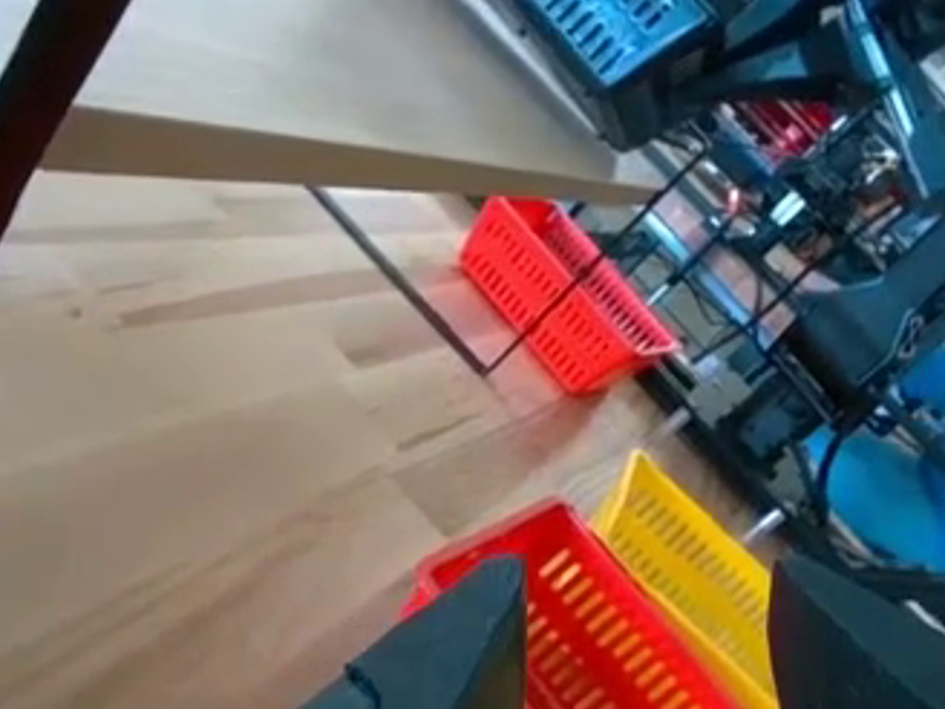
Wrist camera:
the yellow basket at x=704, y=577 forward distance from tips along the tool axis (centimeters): 33.7
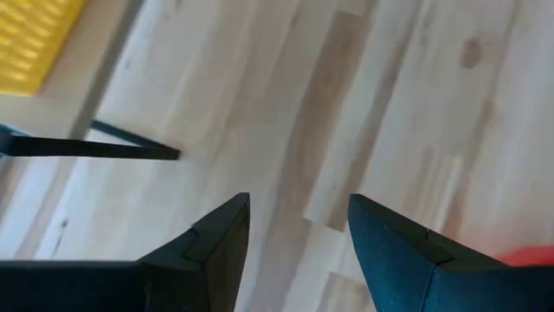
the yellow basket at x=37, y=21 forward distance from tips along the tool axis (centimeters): 7.8
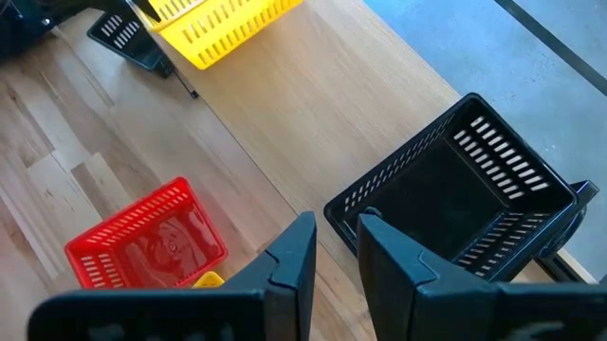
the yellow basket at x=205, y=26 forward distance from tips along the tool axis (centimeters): 18.2
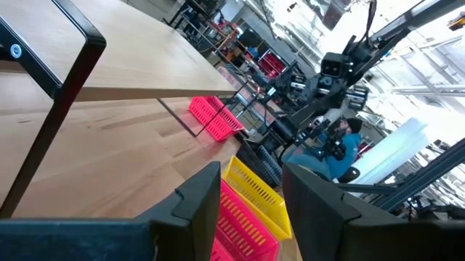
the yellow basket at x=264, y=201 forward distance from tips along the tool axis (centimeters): 31.8
